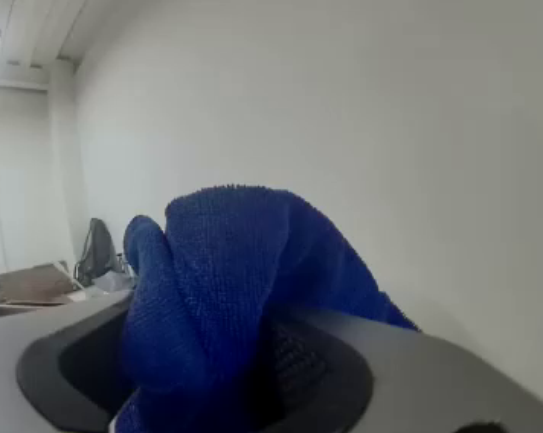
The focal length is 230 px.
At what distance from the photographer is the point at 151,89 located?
2.922ft

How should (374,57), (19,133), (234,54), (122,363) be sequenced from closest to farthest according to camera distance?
(122,363) < (374,57) < (234,54) < (19,133)

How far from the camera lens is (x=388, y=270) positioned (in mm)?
673

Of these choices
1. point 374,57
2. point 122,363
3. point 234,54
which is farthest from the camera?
point 234,54

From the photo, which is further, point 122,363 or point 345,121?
point 345,121

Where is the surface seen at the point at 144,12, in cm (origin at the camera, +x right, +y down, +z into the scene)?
(-63.0, -111.7, 81.7)

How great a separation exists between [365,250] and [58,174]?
182.6 cm

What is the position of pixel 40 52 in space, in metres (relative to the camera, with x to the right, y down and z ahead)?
(-1.681, -1.209, 0.864)

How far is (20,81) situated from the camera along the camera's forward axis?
33.91 inches

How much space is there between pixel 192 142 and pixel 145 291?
2.916 ft

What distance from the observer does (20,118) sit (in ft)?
3.151

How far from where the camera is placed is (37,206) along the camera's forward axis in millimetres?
1129

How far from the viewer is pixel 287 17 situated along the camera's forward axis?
62.2 cm

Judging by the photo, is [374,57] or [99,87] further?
[99,87]

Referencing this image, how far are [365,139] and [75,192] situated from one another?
1.749 m

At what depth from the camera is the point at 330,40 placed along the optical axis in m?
0.601

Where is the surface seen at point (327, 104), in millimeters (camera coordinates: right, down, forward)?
(179, -321, 651)

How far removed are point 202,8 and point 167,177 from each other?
790 millimetres

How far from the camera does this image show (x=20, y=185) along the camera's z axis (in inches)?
39.87

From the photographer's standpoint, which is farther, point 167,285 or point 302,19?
point 302,19

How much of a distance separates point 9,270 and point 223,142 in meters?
1.724

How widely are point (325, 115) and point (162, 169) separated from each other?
2.387ft

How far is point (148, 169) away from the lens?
989 millimetres
